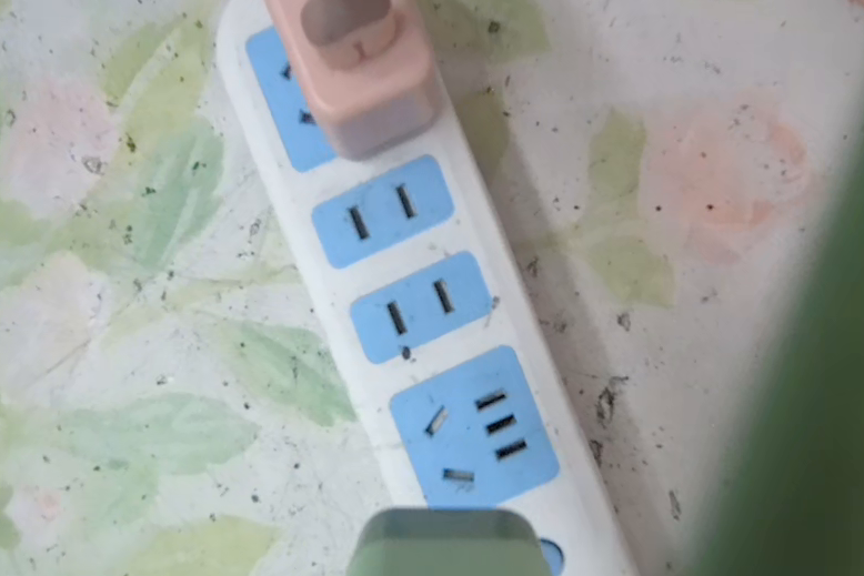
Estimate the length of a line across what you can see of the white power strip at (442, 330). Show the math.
Real span ≈ 5.0 cm
Edge pixels: (340, 372), (526, 296)
Span in pixels = sqrt((526 - 340)^2 + (372 - 296)^2) = 201 px
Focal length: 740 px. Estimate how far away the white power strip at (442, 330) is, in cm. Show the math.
Depth = focal length * real span / span in pixels = 740 * 5.0 / 201 = 18.4 cm
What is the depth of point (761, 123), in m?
0.211
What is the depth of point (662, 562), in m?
0.215
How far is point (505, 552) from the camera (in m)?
0.094
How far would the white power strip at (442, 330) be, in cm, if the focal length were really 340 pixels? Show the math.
Depth = focal length * real span / span in pixels = 340 * 5.0 / 201 = 8.5 cm
